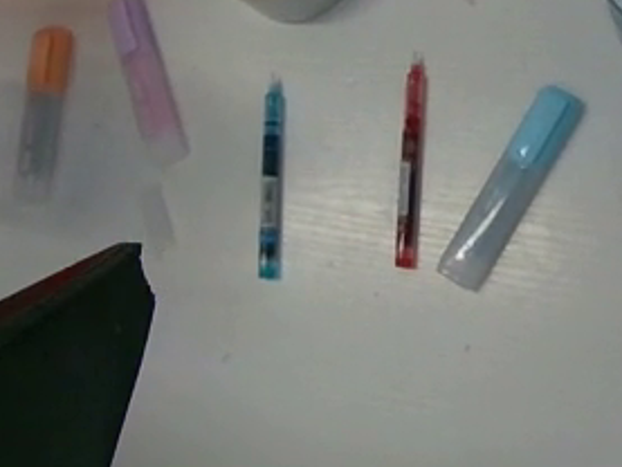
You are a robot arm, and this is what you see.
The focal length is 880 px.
**Question:** Say how far point [176, 304] is from point [611, 445]. Report lengths in centimetres. Roughly is fine. Leave out the unit.
**Answer:** 27

**Question:** Say how far point [560, 281] is from point [418, 304]. Report lengths in centimetres. Roughly is fine. Leave out the unit.
**Answer:** 8

**Question:** Say how far point [394, 434] is from point [562, 32]. Report lengths in centimetres. Roughly is fine. Leave out the unit.
**Answer:** 24

